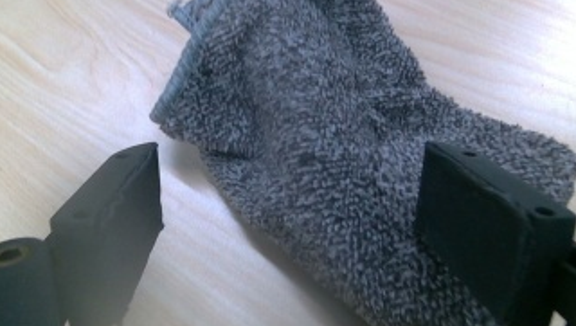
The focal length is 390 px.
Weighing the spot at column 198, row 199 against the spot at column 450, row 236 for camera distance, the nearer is the spot at column 450, row 236.
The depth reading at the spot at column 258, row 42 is 133 millimetres.
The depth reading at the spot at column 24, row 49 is 185 millimetres.
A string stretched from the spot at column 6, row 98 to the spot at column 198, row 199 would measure 108 millimetres.
